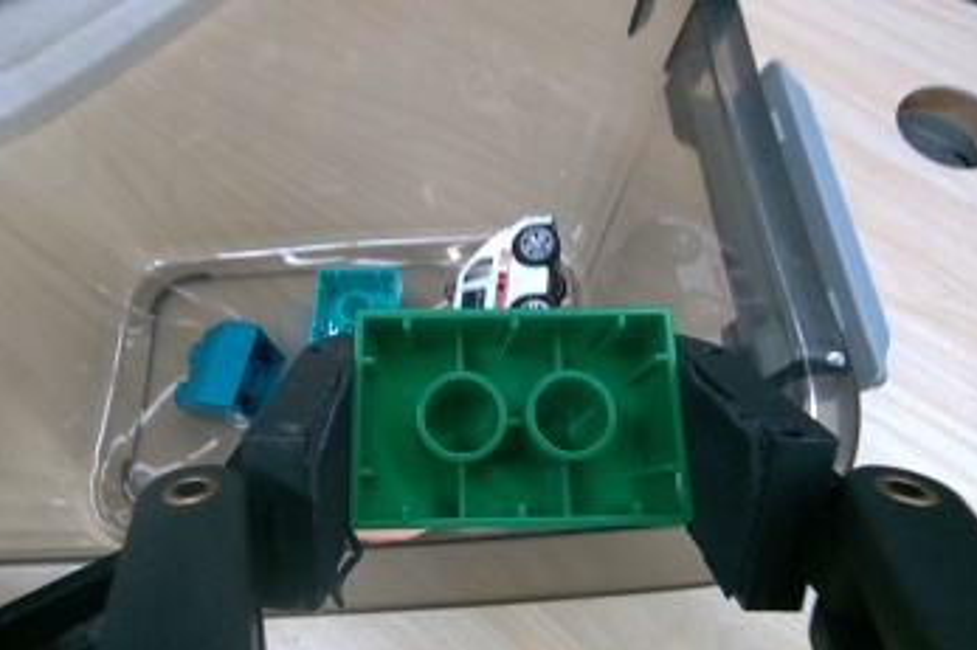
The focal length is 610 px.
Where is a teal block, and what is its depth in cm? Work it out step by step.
Pixel: (232, 370)
Endpoints: (219, 414), (248, 323)
Size in the image = sqrt((248 - 219)^2 + (414 - 323)^2) = 96 px
Actual size: about 3.4 cm
Depth = focal length * actual size / size in the image = 610 * 3.4 / 96 = 21.6 cm
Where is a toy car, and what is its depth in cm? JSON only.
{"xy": [511, 265], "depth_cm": 21.6}
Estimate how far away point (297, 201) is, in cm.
28.4
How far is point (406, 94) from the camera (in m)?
0.31
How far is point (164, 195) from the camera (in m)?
0.29
